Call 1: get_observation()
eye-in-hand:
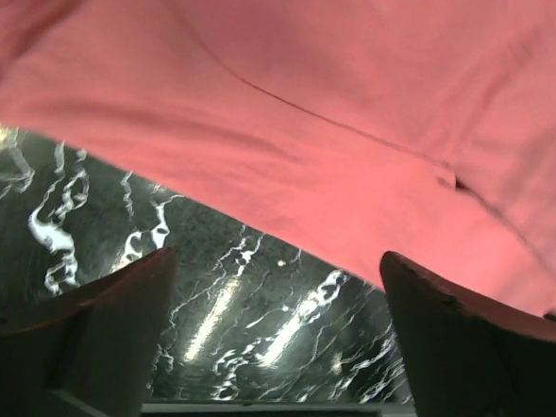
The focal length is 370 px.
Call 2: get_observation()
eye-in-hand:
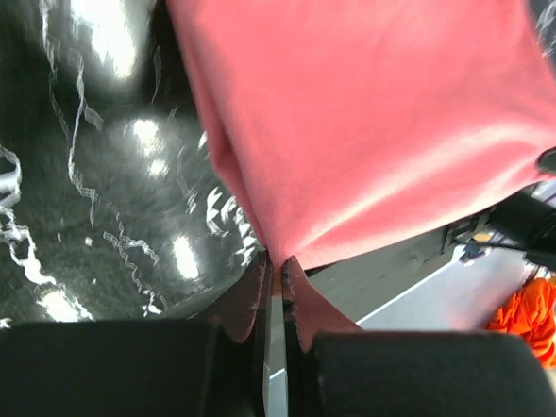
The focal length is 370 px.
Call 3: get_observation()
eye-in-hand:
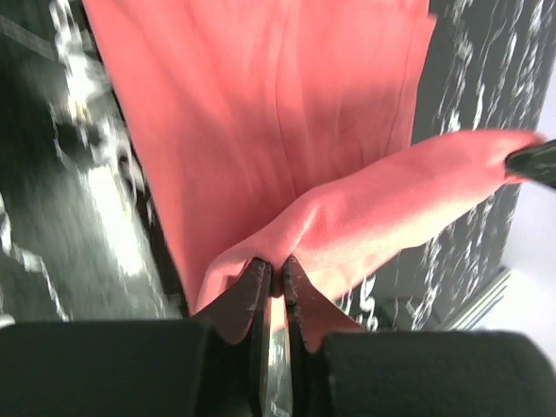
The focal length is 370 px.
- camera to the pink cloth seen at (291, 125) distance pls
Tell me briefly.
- It's about 9.3 inches away.
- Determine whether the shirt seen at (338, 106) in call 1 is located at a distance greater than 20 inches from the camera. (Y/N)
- N
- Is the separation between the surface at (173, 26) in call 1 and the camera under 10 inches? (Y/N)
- Y
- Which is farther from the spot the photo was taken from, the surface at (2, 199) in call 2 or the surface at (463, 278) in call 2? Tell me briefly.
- Looks like the surface at (463, 278) in call 2.
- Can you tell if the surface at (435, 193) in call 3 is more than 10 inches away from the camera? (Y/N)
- N
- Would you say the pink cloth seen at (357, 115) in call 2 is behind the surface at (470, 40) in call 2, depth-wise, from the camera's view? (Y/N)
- N
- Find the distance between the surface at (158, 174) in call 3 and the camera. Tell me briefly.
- I'd say 8.1 inches.
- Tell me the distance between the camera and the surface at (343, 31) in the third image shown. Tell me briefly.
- It's 9.6 inches away.
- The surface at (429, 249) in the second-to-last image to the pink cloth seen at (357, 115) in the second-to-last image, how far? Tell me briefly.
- Around 12.4 inches, point to point.
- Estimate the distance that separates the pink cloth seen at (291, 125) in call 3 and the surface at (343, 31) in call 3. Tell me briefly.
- About 2.9 inches.
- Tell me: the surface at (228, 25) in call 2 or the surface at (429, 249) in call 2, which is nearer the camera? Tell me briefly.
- The surface at (228, 25) in call 2 is the nearer one.
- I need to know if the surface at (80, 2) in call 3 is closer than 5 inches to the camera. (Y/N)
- N
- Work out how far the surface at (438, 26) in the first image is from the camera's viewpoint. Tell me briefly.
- It's 8.3 inches away.
